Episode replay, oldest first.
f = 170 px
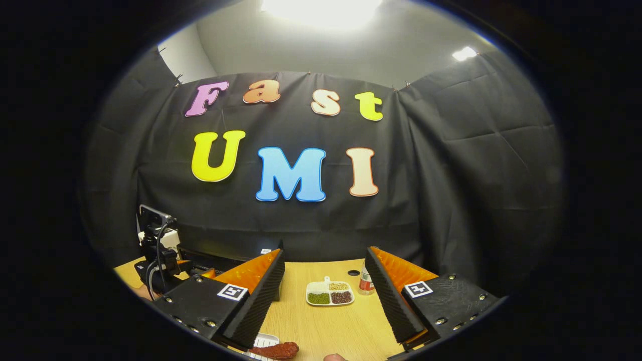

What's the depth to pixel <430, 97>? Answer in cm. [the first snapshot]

74 cm

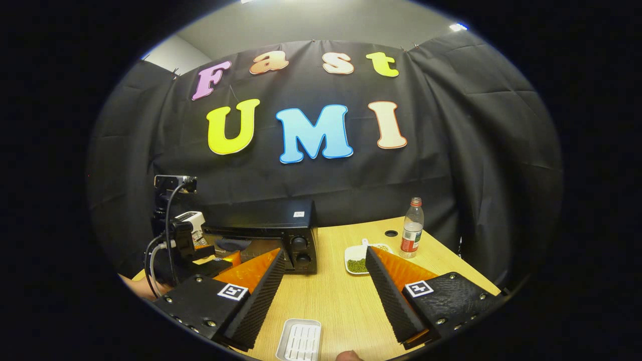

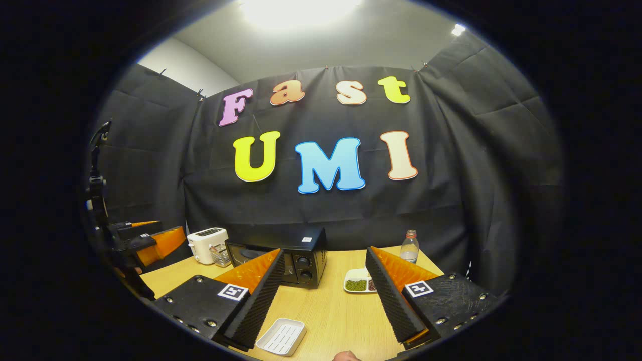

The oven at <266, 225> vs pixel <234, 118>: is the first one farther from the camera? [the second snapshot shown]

Nope

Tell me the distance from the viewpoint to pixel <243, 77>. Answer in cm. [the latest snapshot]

199 cm

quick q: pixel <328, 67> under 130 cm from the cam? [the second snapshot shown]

Yep

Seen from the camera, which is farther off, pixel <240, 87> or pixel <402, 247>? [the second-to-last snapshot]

Pixel <240, 87>

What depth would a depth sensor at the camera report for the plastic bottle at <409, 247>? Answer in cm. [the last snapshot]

39 cm

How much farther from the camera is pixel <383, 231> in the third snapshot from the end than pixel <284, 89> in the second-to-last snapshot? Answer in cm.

11 cm

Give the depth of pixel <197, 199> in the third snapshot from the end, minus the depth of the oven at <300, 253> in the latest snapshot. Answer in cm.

25 cm

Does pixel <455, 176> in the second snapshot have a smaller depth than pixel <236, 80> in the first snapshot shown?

Yep

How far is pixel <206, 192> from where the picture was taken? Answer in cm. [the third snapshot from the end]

69 cm

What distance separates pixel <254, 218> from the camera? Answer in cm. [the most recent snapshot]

85 cm

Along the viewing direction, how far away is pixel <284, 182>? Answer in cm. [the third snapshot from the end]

75 cm

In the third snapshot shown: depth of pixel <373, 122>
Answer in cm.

80 cm

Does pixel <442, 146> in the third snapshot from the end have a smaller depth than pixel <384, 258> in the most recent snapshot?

Nope

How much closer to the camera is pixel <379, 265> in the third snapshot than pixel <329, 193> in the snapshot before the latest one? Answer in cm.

63 cm

